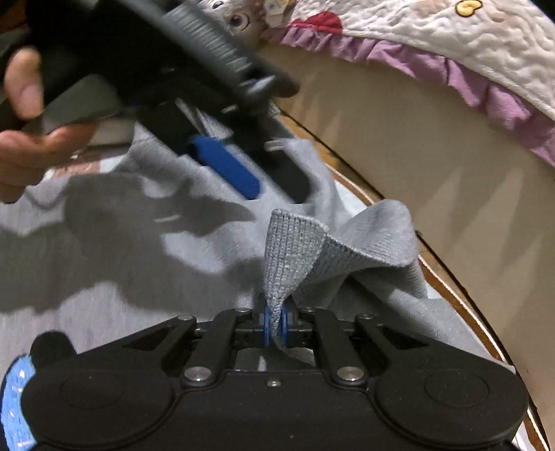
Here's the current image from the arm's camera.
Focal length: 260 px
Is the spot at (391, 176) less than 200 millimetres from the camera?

no

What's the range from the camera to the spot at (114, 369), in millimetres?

Around 52 millimetres.

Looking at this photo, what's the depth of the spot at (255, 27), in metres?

The depth is 0.469 metres.

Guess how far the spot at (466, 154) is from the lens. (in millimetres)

Looks like 225 millimetres.

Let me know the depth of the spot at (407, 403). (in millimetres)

Somewhere near 43 millimetres.

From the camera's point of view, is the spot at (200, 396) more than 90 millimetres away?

no

